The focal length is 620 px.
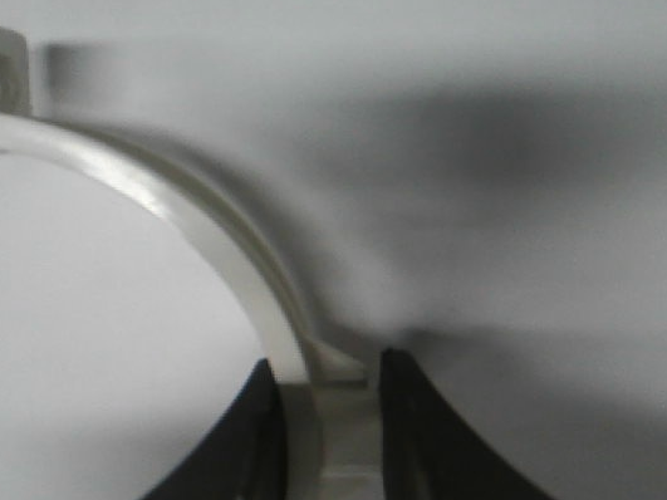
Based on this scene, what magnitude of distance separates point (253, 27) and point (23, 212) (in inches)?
2.39

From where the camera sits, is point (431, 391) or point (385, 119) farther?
point (385, 119)

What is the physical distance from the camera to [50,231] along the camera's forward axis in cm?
12.8

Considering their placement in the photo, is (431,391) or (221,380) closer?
(431,391)

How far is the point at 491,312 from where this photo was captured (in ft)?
0.422

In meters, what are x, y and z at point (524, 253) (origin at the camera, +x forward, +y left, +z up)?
(0.127, -0.039, -0.001)

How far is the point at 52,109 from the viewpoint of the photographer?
12.5cm

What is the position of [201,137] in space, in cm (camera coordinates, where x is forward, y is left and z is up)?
(12.5, 2.7, 2.3)

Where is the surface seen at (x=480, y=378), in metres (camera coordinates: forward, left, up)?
(0.130, -0.031, -0.027)

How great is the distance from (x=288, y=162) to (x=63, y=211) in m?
0.048

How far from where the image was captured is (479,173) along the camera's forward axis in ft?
0.412

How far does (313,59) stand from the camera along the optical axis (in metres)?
0.123

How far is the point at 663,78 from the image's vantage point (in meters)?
0.123

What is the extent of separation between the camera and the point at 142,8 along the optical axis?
0.122 m

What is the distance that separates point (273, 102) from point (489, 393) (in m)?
0.075

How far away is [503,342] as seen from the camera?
129mm

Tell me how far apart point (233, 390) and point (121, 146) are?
57 millimetres

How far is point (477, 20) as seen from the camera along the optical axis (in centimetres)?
12.2

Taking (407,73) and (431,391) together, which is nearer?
(431,391)

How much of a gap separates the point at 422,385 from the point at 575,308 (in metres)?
0.047
